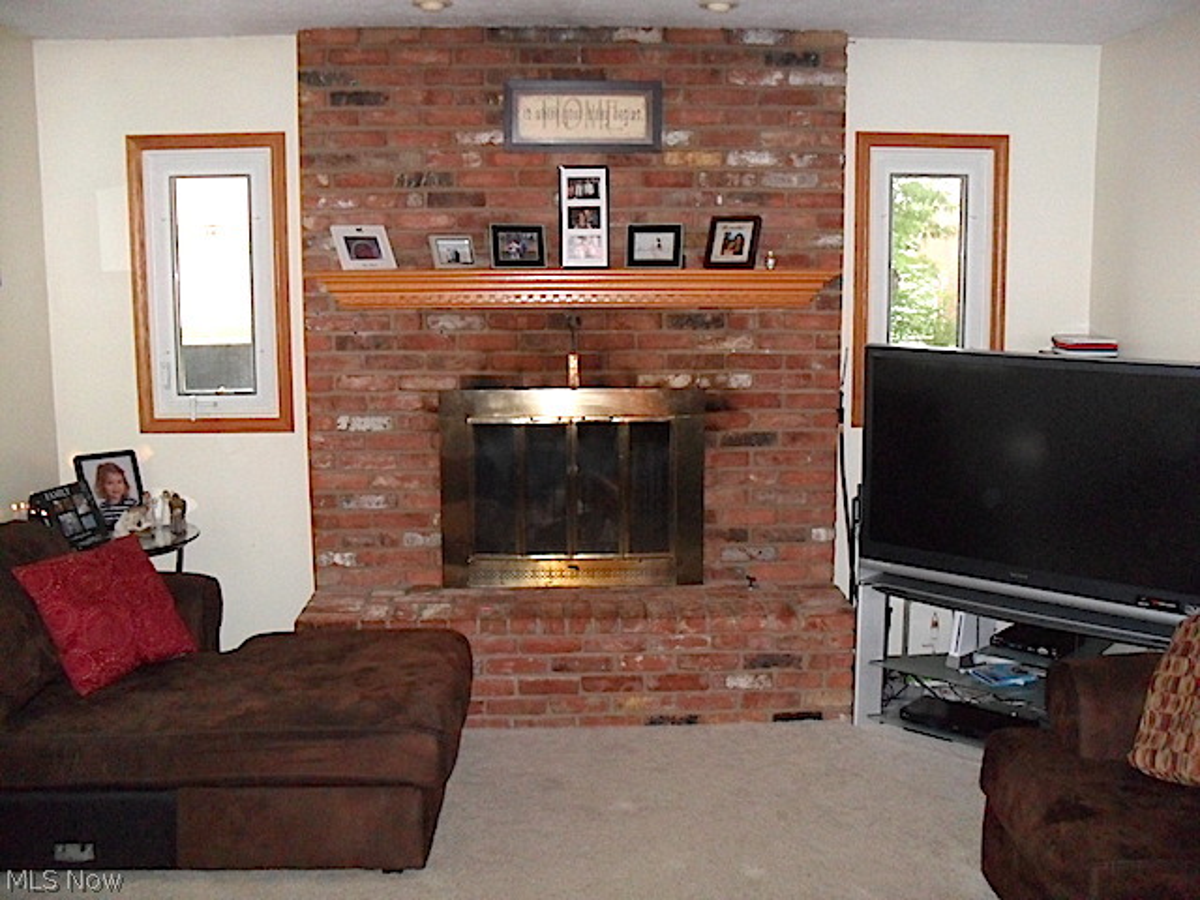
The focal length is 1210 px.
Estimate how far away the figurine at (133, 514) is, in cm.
414.9
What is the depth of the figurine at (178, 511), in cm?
421.5
